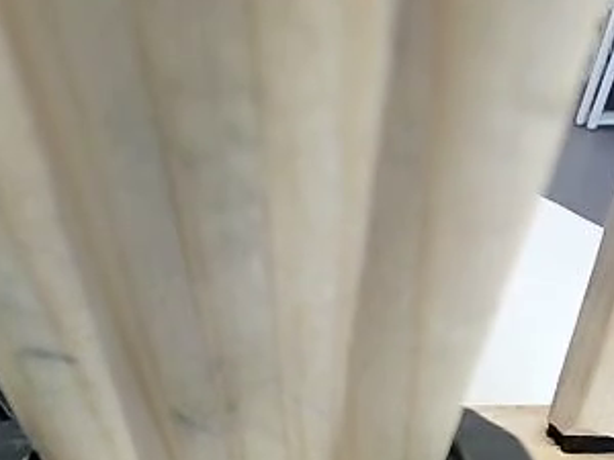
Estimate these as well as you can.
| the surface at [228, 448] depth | 0.060 m |
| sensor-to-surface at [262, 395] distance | 0.057 m |
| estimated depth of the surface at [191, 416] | 0.057 m |
